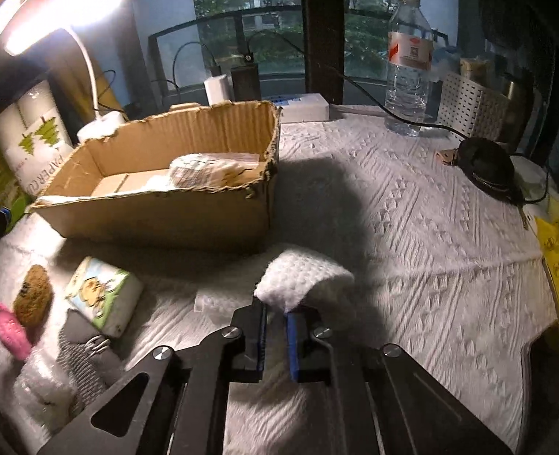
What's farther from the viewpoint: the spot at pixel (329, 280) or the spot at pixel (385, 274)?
The spot at pixel (385, 274)

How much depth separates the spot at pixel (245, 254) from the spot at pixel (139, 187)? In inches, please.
~2.5 inches

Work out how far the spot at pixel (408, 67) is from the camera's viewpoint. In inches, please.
~7.8 inches

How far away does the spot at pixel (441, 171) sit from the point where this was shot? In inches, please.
~8.4 inches

